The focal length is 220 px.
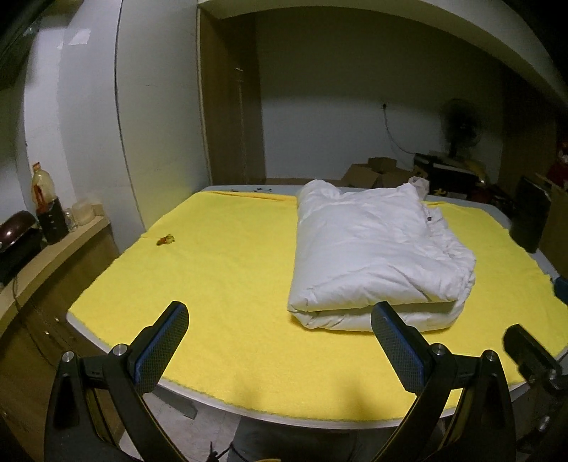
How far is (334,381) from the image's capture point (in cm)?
22.3

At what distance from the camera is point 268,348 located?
0.273m

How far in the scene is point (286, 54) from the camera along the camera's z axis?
144.8 centimetres

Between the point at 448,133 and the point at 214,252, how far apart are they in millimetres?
2113

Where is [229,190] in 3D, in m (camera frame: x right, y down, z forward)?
(-0.215, -0.204, 0.883)

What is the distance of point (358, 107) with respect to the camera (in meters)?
1.608

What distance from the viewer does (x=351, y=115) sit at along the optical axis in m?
1.661

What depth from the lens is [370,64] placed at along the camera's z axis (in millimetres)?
1352

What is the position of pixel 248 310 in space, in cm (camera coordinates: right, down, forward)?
(-5.2, 11.4, 33.4)

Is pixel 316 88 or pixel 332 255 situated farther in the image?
pixel 316 88

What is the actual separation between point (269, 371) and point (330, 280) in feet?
0.461

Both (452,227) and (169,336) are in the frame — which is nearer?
(169,336)

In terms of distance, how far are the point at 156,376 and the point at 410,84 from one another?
2.307 metres

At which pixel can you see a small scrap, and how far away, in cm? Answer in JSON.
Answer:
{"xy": [166, 241], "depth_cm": 51.7}

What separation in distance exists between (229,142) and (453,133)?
1.818 m

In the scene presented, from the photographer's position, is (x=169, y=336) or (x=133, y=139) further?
(x=133, y=139)

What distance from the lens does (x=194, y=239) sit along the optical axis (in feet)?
1.739

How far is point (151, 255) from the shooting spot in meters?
0.472
